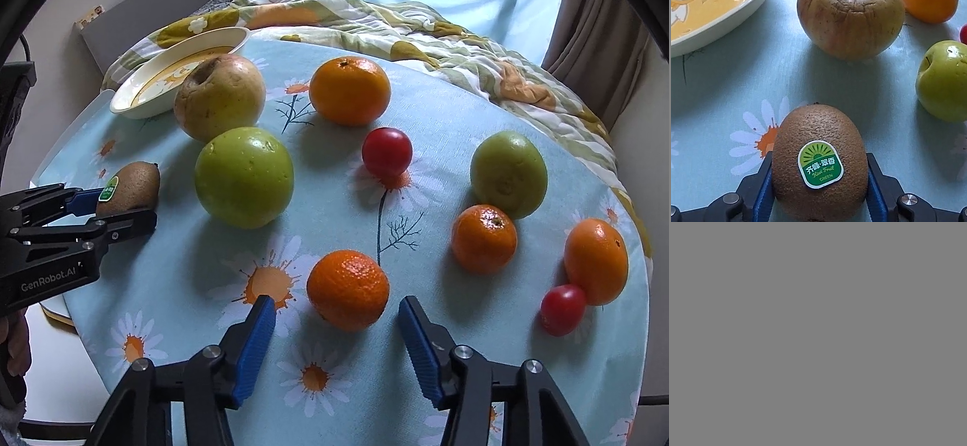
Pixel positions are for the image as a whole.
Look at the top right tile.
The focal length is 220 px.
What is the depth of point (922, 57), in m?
0.168
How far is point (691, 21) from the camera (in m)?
0.169
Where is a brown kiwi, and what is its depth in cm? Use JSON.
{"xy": [819, 165], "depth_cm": 8.9}
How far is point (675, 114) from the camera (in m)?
0.136
